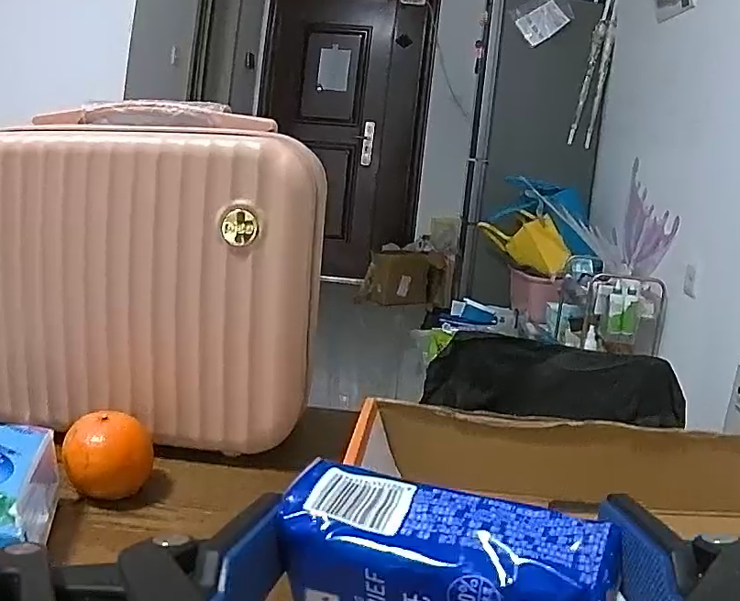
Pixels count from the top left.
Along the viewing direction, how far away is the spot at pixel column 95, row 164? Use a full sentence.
The spot at pixel column 95, row 164 has a depth from the camera of 1.4 ft.

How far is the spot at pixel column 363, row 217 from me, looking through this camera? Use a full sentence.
The distance between the lens and the spot at pixel column 363, row 217 is 15.8 ft.

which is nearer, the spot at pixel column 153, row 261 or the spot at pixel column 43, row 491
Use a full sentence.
Of the spot at pixel column 153, row 261 and the spot at pixel column 43, row 491, the shallower in depth is the spot at pixel column 43, row 491.

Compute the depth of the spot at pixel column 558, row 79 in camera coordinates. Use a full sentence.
Measured from the camera, the spot at pixel column 558, row 79 is 9.3 ft away.

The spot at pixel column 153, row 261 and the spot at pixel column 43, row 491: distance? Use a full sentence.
Measured point to point, the spot at pixel column 153, row 261 and the spot at pixel column 43, row 491 are 0.6 ft apart.

